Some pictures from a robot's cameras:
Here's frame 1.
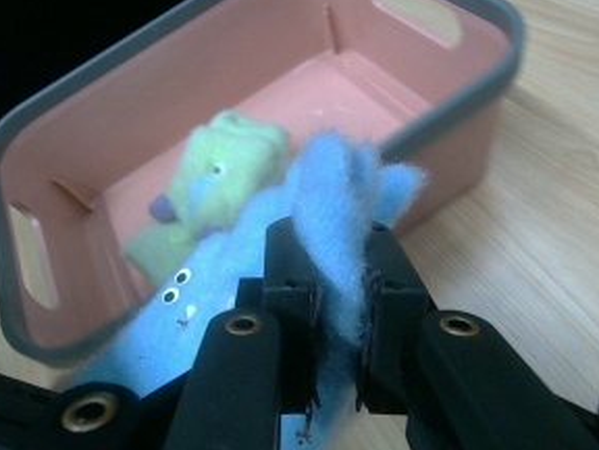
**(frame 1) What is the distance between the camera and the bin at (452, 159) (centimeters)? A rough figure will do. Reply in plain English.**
Maybe 23 cm.

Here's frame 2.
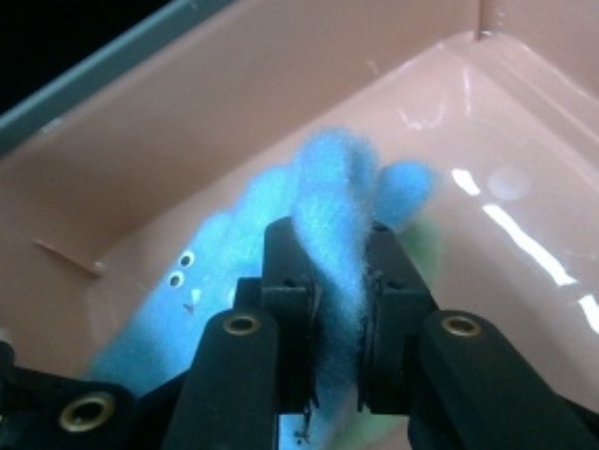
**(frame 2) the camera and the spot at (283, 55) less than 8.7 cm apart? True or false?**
false

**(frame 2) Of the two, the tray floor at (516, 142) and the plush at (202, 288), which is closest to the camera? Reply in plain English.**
Going with the plush.

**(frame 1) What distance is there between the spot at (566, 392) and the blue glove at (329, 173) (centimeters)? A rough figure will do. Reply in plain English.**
Just about 17 cm.

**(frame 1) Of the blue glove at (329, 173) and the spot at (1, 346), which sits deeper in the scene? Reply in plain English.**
The spot at (1, 346) sits farther back.

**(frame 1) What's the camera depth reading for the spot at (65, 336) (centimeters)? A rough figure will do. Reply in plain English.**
About 21 cm.

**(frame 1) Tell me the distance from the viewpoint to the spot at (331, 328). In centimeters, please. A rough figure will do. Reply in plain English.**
Maybe 9 cm.

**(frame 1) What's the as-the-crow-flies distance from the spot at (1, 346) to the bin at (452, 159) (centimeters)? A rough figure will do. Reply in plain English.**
Just about 31 cm.

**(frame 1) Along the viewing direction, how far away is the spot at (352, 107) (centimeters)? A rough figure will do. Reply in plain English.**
Estimated at 32 cm.

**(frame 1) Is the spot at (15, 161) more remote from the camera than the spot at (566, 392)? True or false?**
true

